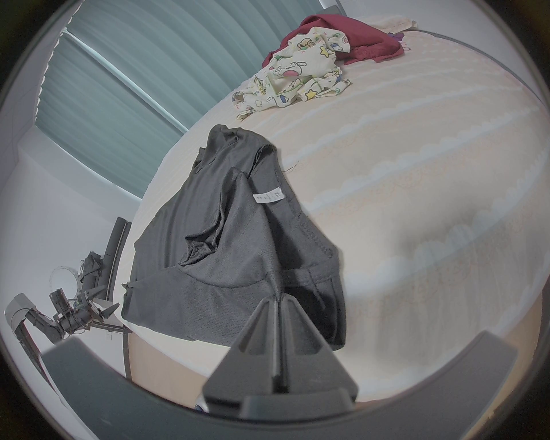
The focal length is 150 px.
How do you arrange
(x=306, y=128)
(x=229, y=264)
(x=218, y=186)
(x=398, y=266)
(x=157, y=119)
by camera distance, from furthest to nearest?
(x=157, y=119) > (x=218, y=186) > (x=306, y=128) > (x=229, y=264) > (x=398, y=266)

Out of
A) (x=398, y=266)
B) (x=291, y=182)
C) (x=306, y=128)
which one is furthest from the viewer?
(x=306, y=128)

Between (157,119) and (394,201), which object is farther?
(157,119)

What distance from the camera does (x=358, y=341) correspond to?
0.239 feet

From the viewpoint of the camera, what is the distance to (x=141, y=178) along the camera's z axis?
172.6cm

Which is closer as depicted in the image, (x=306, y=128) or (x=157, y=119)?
(x=306, y=128)

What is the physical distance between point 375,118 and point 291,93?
0.167m

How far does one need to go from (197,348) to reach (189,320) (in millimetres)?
45

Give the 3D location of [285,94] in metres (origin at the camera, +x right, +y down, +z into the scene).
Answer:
(0.019, -0.232, 0.224)

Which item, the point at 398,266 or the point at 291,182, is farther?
the point at 291,182

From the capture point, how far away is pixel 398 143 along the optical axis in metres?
0.109

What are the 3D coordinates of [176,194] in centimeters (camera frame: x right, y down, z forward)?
(-25.6, -6.6, 34.3)

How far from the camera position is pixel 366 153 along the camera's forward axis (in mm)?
125

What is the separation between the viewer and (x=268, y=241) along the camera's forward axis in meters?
0.119

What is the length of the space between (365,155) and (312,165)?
0.186ft

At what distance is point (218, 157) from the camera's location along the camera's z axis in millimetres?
281

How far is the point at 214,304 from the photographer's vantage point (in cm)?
12.7

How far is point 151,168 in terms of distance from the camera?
1.629 m

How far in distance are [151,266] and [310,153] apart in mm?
360

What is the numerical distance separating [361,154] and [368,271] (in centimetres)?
10.9

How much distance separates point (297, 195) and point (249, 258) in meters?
0.077

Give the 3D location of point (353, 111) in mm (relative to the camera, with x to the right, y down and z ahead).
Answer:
(105, -144, 156)

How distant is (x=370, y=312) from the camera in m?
0.077
